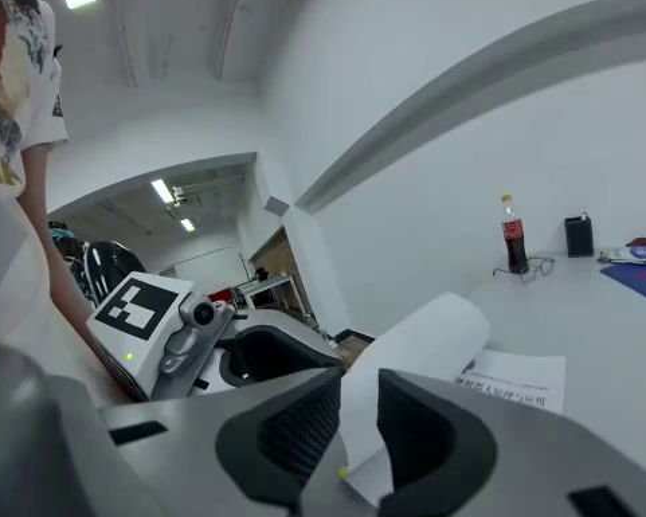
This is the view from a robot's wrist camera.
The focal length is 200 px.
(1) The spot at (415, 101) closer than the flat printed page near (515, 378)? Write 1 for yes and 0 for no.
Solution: 0
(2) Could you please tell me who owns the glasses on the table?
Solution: Sorry, the photo can't tell me that.
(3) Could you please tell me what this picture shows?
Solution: A gripper's dark jaws are around a curled sheet of white paper beside a white table, with a person and another gripper-like device on the left.
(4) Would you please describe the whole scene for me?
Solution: The view is from a gripper in a white-walled room with bright ceiling lights, and its dark jaws are around a curled sheet of paper. On the right, a white table holds a printed page, a pair of glasses, a bottle of dark drink and a small black object. On the left stands a person in a light patterned shirt, next to a device with a black-and-white square marker.
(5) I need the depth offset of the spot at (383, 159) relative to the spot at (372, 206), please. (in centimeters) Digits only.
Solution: -19.5
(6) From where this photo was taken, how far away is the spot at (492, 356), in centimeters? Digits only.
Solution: 22.6
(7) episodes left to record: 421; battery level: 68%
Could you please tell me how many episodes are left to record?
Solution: There are 421 episodes left to record.
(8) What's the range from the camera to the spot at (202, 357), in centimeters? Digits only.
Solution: 14.6
